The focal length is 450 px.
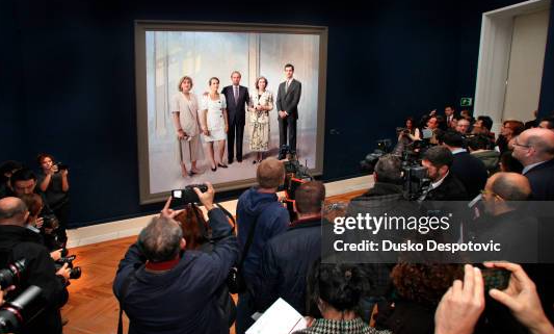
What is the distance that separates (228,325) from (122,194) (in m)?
4.04

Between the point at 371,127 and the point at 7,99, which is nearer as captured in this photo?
the point at 7,99

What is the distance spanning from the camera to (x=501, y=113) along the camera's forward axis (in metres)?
8.50

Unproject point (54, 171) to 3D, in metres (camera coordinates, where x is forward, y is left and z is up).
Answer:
(4.46, 2.22, -0.04)

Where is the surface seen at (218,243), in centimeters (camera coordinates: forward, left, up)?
(227, 29, -39)

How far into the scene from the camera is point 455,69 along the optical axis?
8702 mm

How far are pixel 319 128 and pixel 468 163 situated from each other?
3414mm

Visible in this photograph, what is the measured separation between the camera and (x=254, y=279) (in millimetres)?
2729

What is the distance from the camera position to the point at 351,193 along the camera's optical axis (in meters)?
8.02

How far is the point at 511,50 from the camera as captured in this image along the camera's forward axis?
8.19 m

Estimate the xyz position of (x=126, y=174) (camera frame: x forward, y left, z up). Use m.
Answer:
(5.82, 1.96, -0.09)

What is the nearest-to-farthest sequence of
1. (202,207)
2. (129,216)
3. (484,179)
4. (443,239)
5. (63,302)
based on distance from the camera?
(63,302) < (443,239) < (484,179) < (202,207) < (129,216)

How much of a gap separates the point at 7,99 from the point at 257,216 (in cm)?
332

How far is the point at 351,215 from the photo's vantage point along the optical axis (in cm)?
296

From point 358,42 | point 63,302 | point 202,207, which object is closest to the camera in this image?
point 63,302

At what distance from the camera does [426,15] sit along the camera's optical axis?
26.7 feet

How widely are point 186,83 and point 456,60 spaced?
5437mm

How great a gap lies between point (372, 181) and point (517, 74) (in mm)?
3158

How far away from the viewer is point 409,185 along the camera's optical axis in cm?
353

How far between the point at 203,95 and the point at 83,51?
1.58 meters

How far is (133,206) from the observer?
5.96 m

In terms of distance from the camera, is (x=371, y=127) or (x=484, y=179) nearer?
(x=484, y=179)
